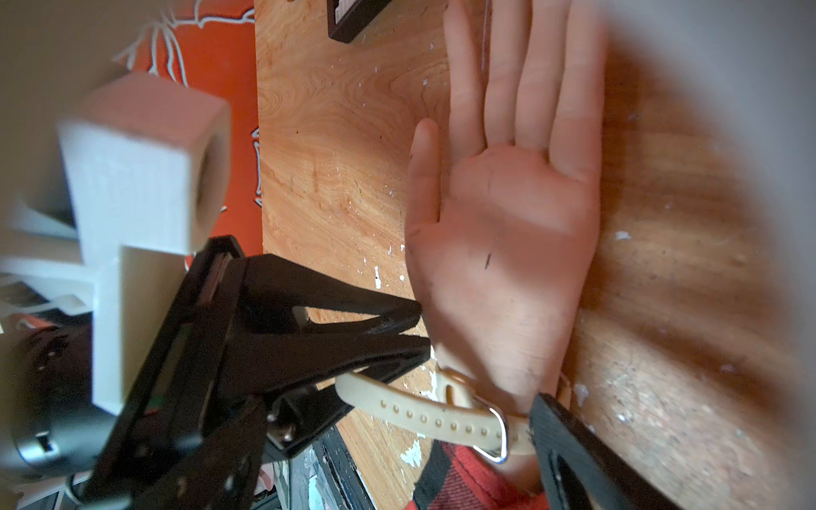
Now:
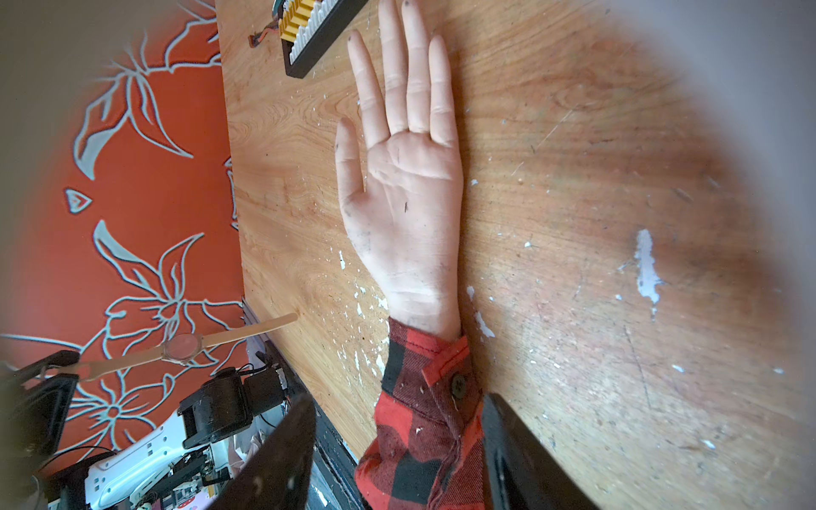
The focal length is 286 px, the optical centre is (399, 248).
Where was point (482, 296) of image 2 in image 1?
[604, 408]
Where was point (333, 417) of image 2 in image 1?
[348, 441]
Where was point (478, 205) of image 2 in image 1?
[625, 275]
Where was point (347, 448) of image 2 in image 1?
[362, 479]
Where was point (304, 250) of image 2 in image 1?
[331, 250]
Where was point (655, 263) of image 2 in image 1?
out of view
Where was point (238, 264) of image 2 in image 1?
[259, 243]
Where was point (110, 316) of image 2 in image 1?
hidden
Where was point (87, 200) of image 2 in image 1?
hidden
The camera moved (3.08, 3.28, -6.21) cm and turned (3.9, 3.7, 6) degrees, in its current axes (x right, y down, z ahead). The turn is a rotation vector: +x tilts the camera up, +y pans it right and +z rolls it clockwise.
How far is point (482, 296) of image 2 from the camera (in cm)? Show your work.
In image 1: (604, 408)
Lens distortion: small, but non-square pixels can throw off triangulation
Estimated depth ≈ 18.2 cm
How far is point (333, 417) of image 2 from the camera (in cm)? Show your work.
In image 1: (348, 441)
Lens distortion: small, but non-square pixels can throw off triangulation
Estimated depth ≈ 39.4 cm
